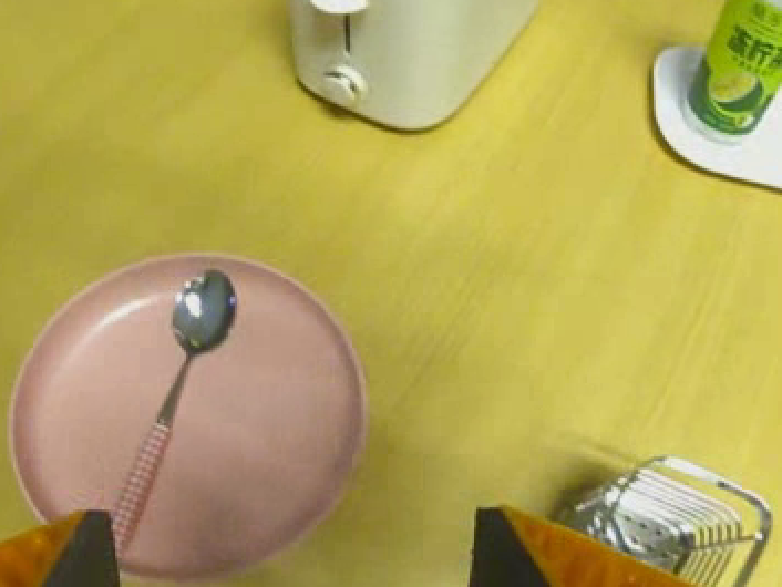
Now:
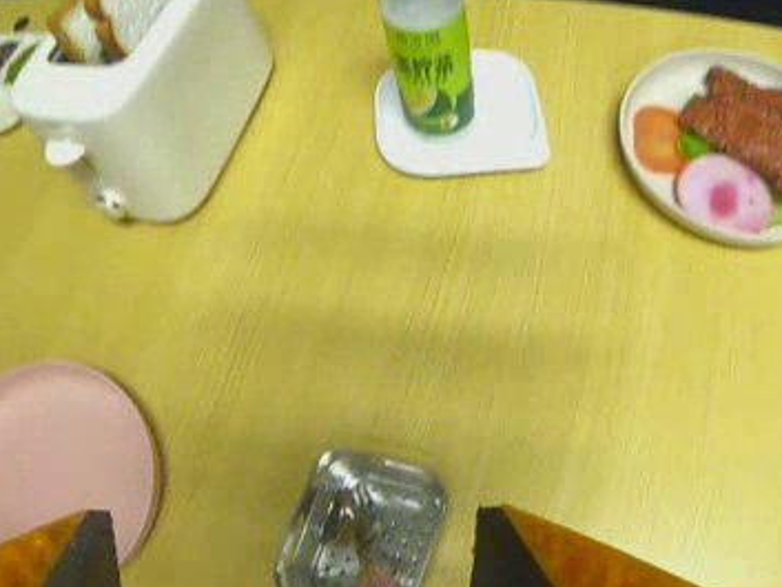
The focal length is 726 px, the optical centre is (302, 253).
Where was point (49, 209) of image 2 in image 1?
[234, 77]
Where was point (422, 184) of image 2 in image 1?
[695, 177]
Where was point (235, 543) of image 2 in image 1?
[409, 546]
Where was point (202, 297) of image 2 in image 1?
[426, 229]
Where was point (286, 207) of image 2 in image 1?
[542, 155]
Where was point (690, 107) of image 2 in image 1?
out of view
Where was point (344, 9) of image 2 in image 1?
out of view
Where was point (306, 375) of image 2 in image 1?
[543, 354]
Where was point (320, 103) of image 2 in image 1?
[583, 60]
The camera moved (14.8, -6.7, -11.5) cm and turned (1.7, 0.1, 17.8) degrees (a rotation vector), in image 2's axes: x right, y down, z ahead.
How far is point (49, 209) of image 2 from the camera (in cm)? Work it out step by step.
Same point in image 1: (234, 77)
Lens distortion: too large to triangulate
Depth by eye ~ 66.8 cm
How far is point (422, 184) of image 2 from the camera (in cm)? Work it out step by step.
Same point in image 1: (695, 177)
Lens distortion: too large to triangulate
Depth by eye ~ 57.7 cm
